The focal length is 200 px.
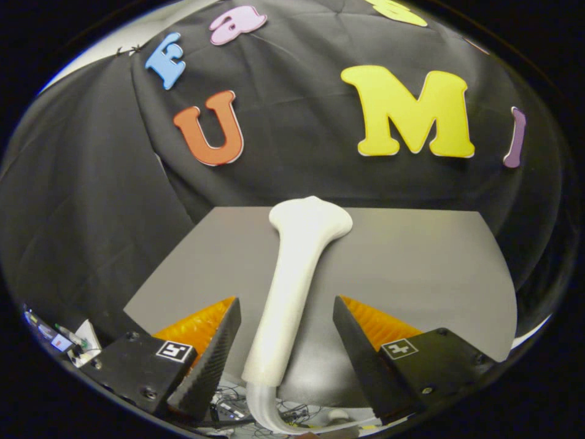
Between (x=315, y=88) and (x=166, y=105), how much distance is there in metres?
0.537

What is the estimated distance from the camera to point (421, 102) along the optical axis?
328 millimetres

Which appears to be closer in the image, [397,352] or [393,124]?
[397,352]

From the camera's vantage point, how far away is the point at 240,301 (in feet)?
0.664

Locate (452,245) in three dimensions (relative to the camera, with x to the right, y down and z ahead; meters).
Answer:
(0.219, 0.040, 0.202)

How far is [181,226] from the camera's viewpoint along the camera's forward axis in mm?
808

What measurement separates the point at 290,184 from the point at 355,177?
8.01 inches

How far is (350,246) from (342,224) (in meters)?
0.036

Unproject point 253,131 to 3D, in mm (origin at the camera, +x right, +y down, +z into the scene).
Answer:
(-113, -300, 523)

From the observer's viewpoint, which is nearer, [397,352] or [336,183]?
[397,352]

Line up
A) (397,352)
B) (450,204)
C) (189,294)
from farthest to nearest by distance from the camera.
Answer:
1. (450,204)
2. (189,294)
3. (397,352)

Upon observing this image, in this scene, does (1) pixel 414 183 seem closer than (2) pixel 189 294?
No

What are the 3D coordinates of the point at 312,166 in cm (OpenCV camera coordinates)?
(5.9, -17.9, 55.8)

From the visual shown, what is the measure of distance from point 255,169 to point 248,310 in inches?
20.54

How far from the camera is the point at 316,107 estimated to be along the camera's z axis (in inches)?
17.10

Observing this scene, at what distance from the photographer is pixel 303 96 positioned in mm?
419

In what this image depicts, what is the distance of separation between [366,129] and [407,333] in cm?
51.5

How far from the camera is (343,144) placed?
48.9cm

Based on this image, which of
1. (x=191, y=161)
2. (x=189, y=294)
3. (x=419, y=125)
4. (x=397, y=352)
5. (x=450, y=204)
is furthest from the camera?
(x=191, y=161)

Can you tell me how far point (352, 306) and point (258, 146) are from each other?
56.0 cm

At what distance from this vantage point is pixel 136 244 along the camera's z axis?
0.610 meters

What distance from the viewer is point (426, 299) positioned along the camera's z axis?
0.151 m

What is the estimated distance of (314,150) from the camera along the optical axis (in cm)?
52.4
